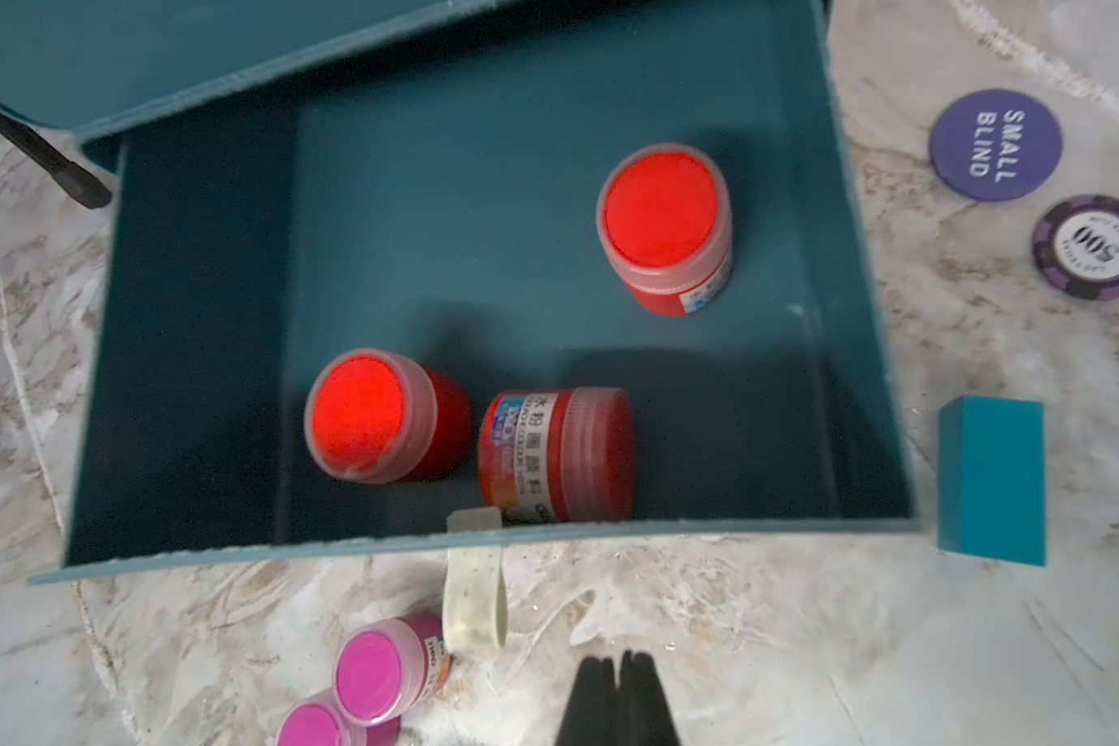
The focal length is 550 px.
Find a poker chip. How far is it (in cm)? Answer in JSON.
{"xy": [1095, 247], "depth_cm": 21.1}
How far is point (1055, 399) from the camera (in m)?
0.205
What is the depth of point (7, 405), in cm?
34.5
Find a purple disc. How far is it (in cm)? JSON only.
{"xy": [994, 146], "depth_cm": 22.8}
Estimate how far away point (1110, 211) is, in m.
0.213
